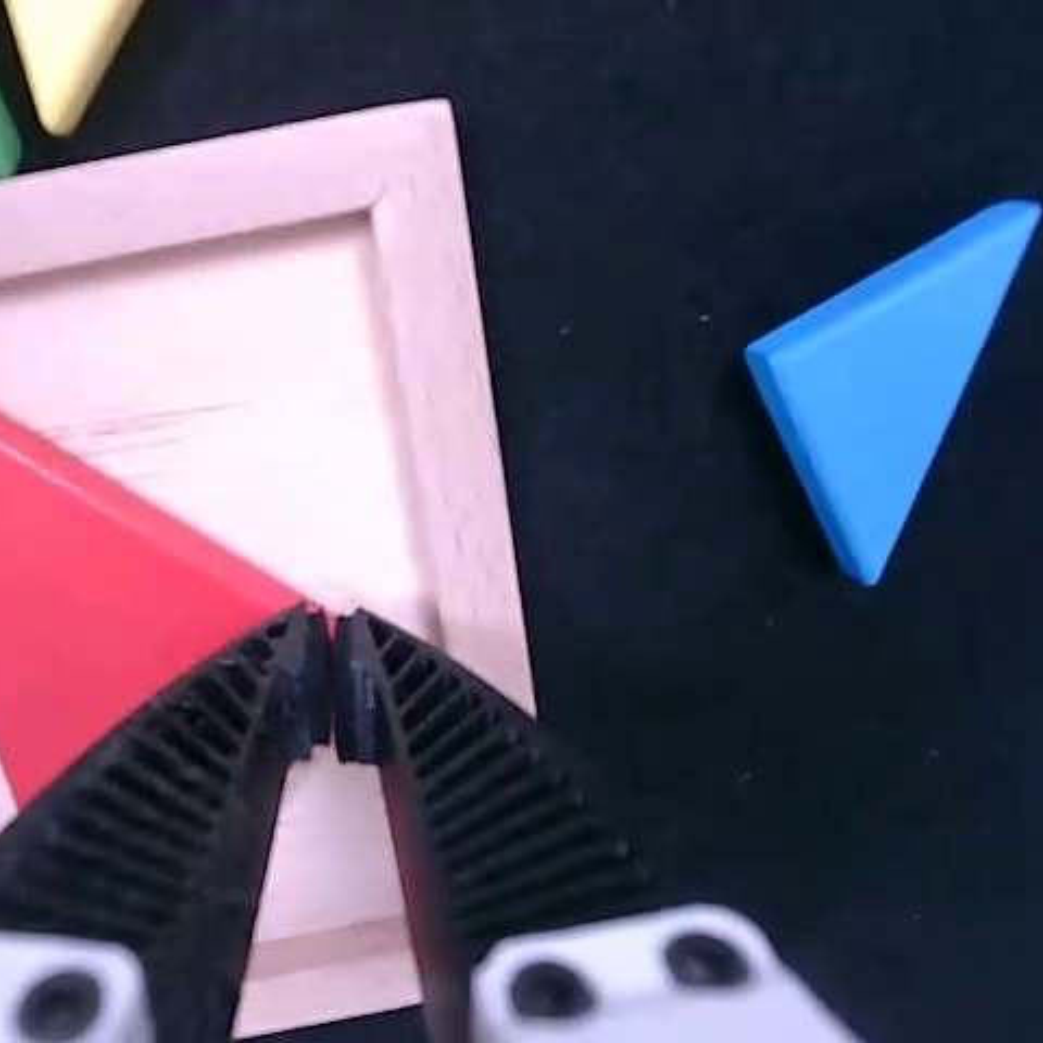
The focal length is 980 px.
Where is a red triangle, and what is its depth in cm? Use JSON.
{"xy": [51, 566], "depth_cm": 13.2}
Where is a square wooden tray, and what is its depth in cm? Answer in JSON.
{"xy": [431, 329], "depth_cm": 12.1}
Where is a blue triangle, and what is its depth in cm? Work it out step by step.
Location: (887, 379)
Edges: (791, 322), (961, 398)
Span in pixels = sqrt((961 - 791)**2 + (398 - 322)**2) = 186 px
True span ~ 2.4 cm
Distance = focal length * true span / span in pixels = 980 * 2.4 / 186 = 12.6 cm
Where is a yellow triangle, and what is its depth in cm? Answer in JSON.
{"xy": [74, 44], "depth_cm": 10.6}
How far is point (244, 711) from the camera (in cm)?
11.0
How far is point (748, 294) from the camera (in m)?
0.12
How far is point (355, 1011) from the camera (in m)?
0.16
